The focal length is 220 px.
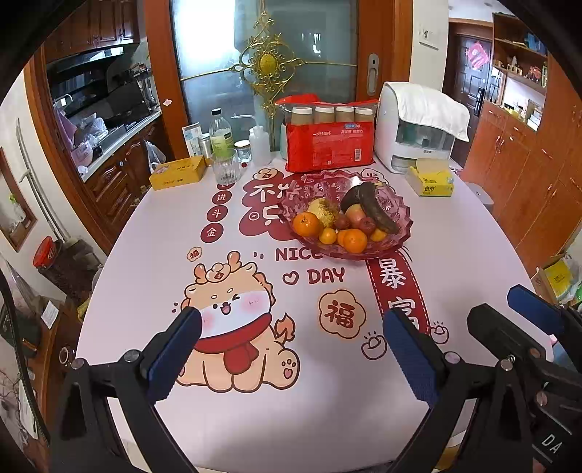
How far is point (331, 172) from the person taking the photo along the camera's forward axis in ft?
1.679

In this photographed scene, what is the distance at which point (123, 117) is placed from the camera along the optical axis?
1.286 meters

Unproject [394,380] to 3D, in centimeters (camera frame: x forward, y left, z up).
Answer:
(27.0, -16.1, -20.5)

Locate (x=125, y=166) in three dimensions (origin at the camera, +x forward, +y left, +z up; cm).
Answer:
(126.0, 122.6, 59.7)

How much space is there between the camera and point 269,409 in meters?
0.256

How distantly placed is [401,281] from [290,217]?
25.1cm

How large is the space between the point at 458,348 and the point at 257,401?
1.149ft

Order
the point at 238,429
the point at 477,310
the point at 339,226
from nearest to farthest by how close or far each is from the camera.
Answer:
the point at 477,310
the point at 238,429
the point at 339,226

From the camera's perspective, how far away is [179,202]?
57.7cm

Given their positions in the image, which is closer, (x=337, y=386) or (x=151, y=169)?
(x=337, y=386)

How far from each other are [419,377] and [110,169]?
1.737 meters

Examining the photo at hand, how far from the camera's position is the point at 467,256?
414mm

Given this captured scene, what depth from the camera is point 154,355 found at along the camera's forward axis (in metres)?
0.067

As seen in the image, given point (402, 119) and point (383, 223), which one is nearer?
point (383, 223)

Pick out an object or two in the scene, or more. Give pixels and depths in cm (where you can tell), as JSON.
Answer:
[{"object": "yellowish pear", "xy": [324, 210], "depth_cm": 42.5}, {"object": "yellow tissue pack", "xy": [431, 180], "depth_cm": 53.2}, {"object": "pink glass fruit bowl", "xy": [402, 209]}, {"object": "dark overripe banana", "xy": [371, 207], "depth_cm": 39.4}, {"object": "towel", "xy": [429, 106], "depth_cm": 44.9}, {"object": "yellow box", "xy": [179, 173], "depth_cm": 61.2}]

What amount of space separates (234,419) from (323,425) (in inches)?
4.96

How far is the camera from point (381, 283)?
387 mm

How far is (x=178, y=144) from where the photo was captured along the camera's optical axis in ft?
2.270
